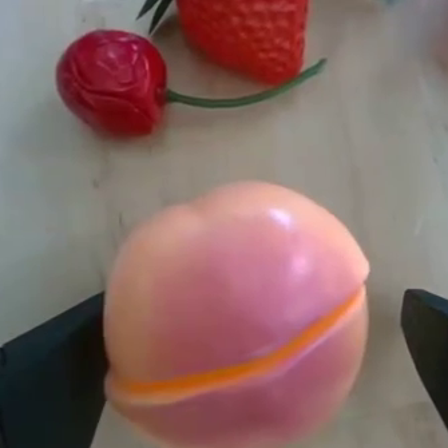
forward TCP travel left to the strawberry at <245, 28> = 13 mm
the strawberry at <245, 28> horizontal offset from tool tip = 8 mm left
